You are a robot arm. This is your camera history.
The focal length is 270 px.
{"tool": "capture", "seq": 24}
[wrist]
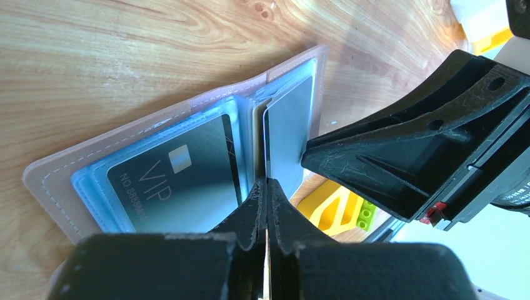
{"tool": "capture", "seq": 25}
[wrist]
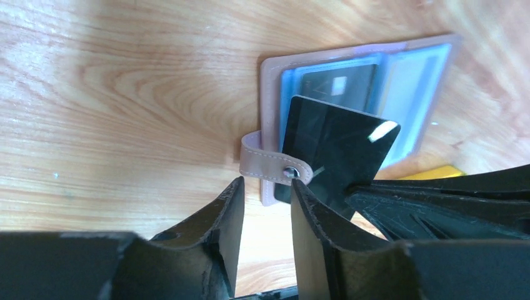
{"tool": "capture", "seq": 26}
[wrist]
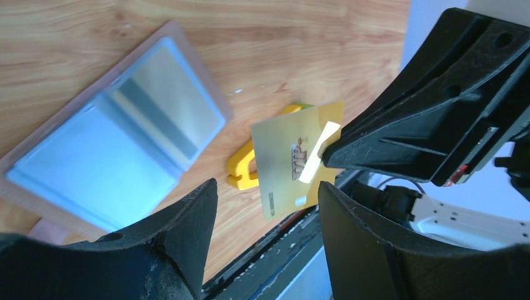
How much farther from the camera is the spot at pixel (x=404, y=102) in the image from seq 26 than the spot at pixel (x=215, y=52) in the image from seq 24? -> 3.8 cm
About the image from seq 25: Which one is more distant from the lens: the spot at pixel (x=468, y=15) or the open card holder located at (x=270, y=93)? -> The spot at pixel (x=468, y=15)
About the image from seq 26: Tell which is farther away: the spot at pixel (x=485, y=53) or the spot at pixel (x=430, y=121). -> The spot at pixel (x=430, y=121)
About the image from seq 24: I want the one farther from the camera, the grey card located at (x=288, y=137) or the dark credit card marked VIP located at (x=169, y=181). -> The grey card
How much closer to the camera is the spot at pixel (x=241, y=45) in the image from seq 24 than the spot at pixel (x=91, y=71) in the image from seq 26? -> 4.5 cm
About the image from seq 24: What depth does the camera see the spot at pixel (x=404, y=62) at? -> Approx. 30.8 cm
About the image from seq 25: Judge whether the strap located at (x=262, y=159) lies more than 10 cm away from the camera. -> Yes
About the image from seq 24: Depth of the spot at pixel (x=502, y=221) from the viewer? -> Approx. 65.8 cm
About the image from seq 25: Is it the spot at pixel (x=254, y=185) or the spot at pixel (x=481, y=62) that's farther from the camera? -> The spot at pixel (x=481, y=62)
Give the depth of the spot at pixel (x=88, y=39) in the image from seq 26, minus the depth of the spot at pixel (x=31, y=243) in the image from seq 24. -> 7.7 cm
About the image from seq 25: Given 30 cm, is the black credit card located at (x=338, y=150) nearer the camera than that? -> Yes
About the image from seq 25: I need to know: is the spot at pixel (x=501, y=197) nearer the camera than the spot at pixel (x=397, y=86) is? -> Yes
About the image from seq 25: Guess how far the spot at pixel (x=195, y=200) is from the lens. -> Approx. 16.4 cm
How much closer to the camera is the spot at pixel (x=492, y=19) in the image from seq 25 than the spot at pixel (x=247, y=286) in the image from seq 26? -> 17.8 cm
